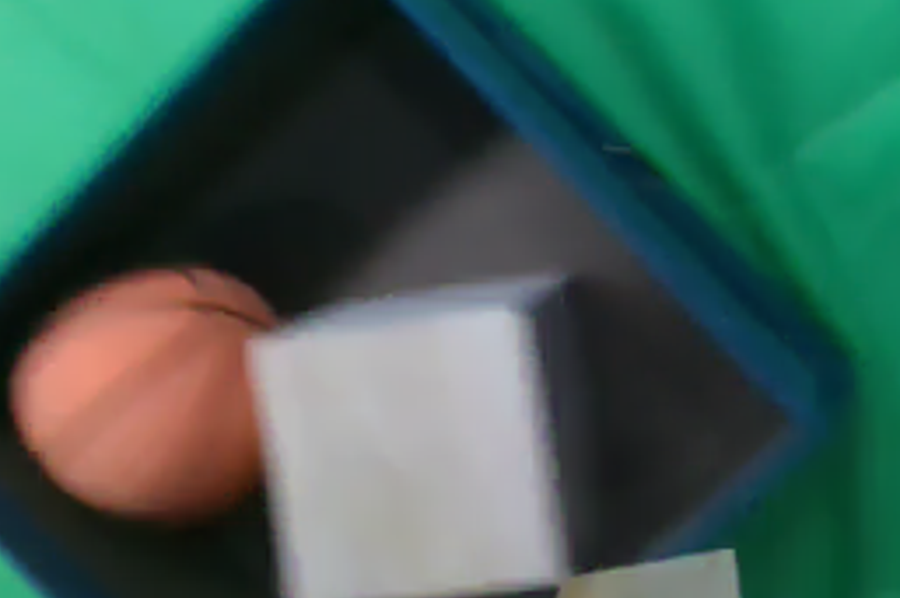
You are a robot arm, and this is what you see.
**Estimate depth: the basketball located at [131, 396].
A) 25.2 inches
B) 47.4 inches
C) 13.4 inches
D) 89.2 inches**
C

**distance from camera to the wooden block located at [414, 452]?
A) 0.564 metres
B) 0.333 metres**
B

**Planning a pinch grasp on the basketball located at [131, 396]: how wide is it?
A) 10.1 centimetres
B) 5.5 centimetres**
B

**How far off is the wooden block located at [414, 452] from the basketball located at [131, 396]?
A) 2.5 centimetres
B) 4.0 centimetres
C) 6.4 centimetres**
C

